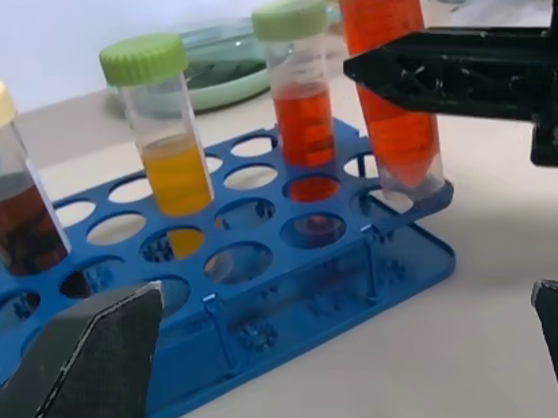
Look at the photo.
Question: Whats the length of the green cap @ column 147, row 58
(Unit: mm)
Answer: I make the green cap @ column 147, row 58 about 34 millimetres.

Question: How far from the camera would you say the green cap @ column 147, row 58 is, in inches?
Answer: Somewhere near 8.2 inches.

